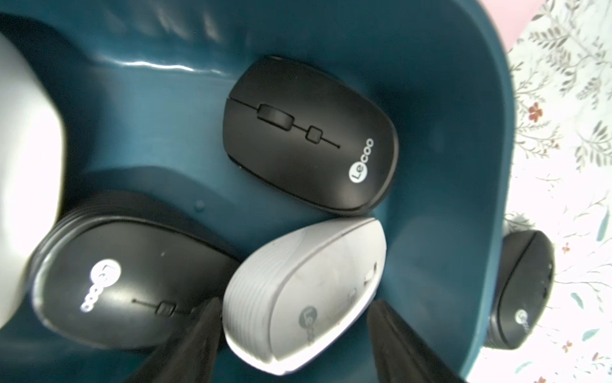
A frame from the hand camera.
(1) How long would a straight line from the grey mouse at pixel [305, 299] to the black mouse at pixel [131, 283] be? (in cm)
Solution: About 6.9 cm
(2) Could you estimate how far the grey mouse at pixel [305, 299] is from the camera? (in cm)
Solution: About 8.8 cm
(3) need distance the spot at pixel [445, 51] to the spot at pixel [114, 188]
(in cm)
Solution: About 15.7 cm
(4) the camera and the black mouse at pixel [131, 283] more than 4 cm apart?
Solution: Yes
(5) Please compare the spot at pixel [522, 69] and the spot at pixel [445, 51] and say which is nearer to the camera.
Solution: The spot at pixel [445, 51]
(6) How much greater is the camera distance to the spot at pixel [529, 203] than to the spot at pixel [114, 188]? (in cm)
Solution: About 8.4 cm
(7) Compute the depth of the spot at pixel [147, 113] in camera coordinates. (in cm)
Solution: About 10.2 cm
